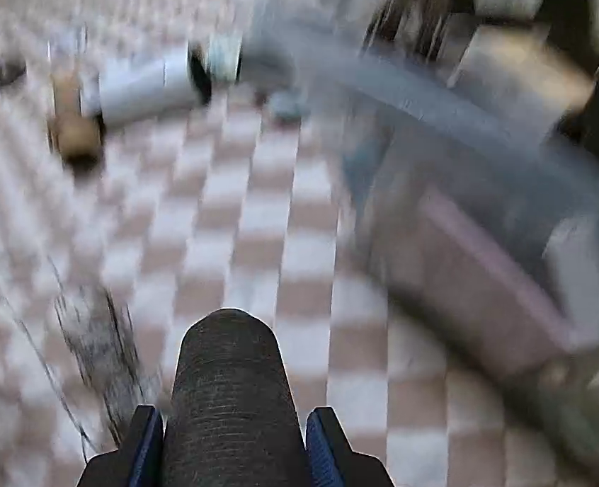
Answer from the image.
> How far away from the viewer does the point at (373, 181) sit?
21.5 centimeters
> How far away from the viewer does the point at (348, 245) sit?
33.4 centimeters
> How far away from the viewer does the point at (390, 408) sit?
25.6 centimeters
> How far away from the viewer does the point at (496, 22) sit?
21.0 centimeters
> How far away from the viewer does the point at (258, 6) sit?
57.1 centimeters
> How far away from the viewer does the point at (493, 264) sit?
17.7 centimeters
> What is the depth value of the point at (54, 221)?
39.2 centimeters
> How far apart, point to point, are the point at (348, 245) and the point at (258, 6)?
43.0 centimeters
